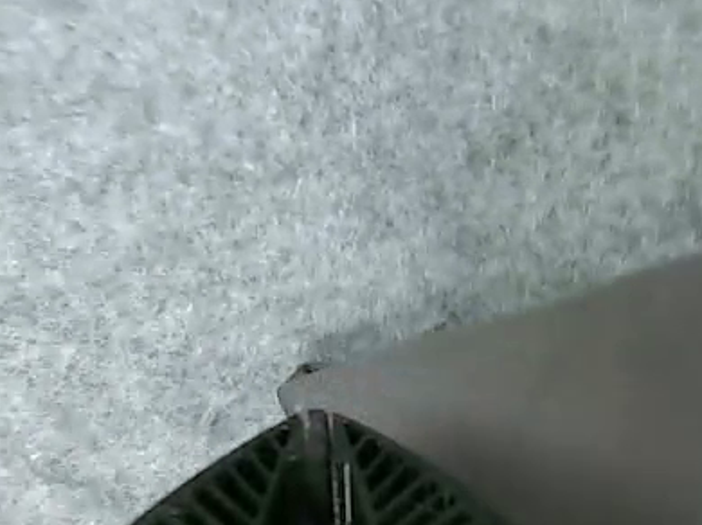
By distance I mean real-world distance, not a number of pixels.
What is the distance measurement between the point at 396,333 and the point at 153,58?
0.076m

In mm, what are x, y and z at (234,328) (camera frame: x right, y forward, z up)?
(-26, 180, -14)

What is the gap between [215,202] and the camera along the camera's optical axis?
173mm

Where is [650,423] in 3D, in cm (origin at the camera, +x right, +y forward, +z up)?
(6.4, 17.4, -3.5)

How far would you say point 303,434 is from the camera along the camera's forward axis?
120 mm

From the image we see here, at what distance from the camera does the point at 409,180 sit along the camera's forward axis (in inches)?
6.87

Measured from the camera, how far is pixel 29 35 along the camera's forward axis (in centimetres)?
16.7

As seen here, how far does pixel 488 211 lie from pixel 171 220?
6.8 centimetres

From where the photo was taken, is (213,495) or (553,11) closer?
(213,495)

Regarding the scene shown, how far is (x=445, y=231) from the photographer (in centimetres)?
17.7

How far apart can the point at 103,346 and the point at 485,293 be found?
8.4cm

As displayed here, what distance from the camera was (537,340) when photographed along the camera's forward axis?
17.4 centimetres

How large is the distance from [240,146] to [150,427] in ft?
0.216

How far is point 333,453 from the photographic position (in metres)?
0.117

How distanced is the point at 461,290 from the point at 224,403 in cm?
5.9

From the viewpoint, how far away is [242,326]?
0.590ft

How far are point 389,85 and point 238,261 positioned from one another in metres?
0.049

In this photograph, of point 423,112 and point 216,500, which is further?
point 423,112

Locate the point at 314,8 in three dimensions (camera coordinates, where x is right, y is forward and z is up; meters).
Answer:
(-0.007, 0.169, 0.051)

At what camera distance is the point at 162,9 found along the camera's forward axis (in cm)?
16.7
